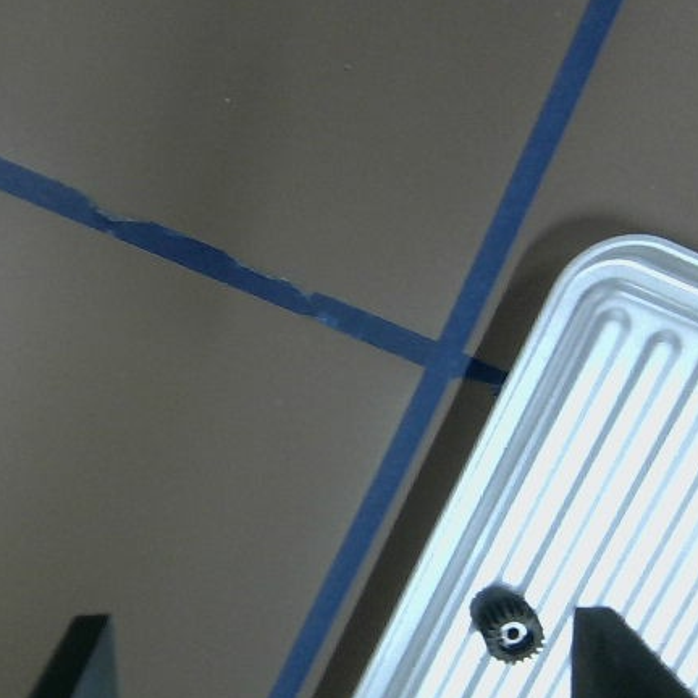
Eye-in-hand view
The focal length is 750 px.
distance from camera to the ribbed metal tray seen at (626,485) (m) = 0.27
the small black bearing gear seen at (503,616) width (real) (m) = 0.02
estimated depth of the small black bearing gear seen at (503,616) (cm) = 26
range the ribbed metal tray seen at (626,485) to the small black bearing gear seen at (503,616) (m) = 0.06
